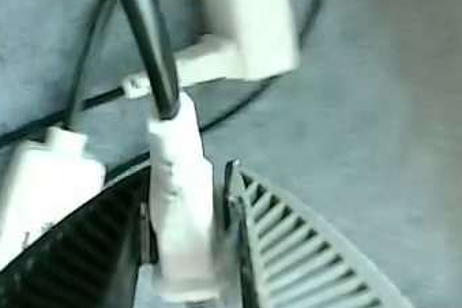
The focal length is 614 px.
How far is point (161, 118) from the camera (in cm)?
10.6
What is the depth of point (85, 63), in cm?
21.8
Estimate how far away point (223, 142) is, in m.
0.253
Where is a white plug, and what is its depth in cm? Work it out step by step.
Pixel: (183, 231)
Opposite edges: (149, 200), (213, 196)
Size in the image = √((213 − 149)² + (200 − 196)²) = 64 px
Physical size ≈ 1.2 cm
Depth = focal length × physical size ÷ size in the image = 614 × 1.2 ÷ 64 = 11.5 cm
